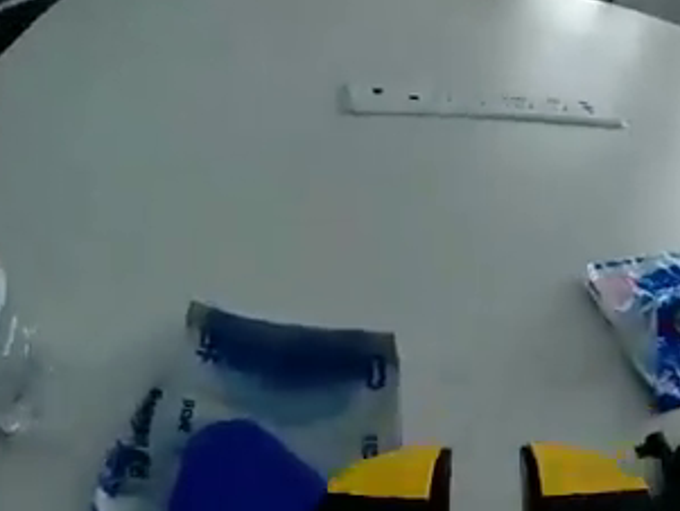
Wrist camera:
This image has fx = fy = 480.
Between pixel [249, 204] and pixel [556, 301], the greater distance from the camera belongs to pixel [249, 204].
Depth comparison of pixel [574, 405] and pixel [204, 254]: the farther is pixel [204, 254].
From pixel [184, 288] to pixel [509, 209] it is 0.218 metres.
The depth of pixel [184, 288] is 0.253 metres.
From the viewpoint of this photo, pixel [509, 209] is 0.314 metres away.
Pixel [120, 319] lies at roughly 0.236 metres from the camera.
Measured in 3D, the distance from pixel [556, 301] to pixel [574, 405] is 0.069 metres.
